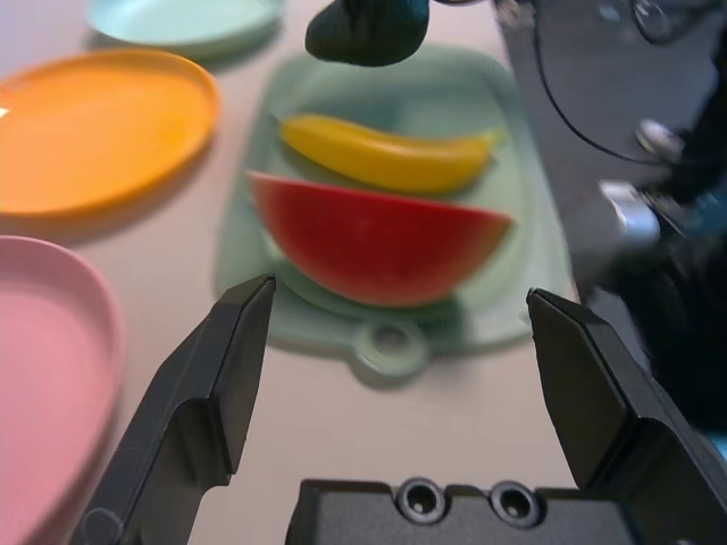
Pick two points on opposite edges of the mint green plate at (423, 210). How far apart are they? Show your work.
Physical span ≈ 21.5 cm
Edges: (224, 226), (551, 201)
Span in the image = √((551 − 224)² + (226 − 201)²) = 328 px
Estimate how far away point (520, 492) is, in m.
0.061
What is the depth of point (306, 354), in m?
0.229
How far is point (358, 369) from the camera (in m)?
0.222
